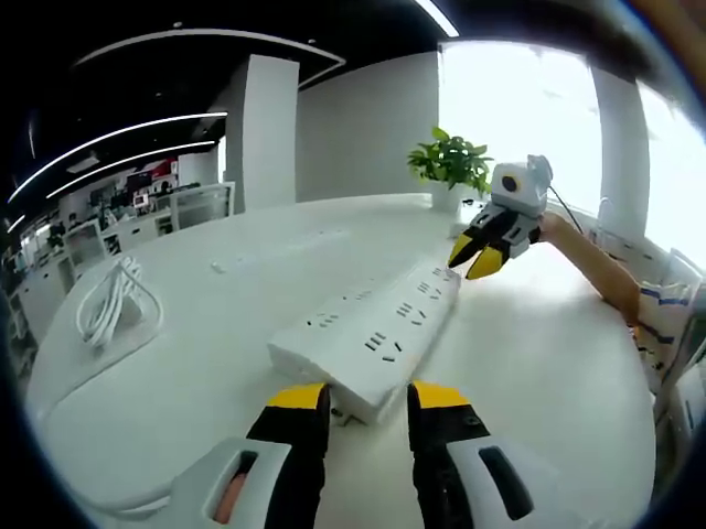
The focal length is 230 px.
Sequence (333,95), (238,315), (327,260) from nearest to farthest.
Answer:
(238,315) < (327,260) < (333,95)

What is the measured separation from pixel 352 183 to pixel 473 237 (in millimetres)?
2788

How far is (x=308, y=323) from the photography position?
16.1cm

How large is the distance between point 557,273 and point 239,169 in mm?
2861

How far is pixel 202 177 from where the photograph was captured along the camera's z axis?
421.8 cm

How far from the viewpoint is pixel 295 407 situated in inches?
3.13

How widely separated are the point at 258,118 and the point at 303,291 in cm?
277.4

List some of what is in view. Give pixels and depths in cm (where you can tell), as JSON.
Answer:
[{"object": "flat cover strip", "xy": [276, 247], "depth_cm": 41.0}, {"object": "white desk", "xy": [199, 375], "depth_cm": 13.0}, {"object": "coiled white charger cable", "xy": [110, 304]}, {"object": "potted green plant", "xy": [449, 159], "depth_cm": 79.0}, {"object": "long white power strip", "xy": [370, 331], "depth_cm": 15.5}]

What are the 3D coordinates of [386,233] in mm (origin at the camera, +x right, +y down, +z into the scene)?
(52, -96, 507)

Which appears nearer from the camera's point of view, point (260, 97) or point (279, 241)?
point (279, 241)

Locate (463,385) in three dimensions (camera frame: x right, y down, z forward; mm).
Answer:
(73, 79, 144)

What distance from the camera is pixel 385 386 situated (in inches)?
4.70

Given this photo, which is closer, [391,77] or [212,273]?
[212,273]

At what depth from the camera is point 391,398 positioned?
0.119 metres

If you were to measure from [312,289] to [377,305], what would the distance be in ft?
0.366

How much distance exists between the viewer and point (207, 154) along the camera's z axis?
4149 millimetres

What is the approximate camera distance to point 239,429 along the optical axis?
0.101 meters

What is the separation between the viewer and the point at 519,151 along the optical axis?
1494 mm
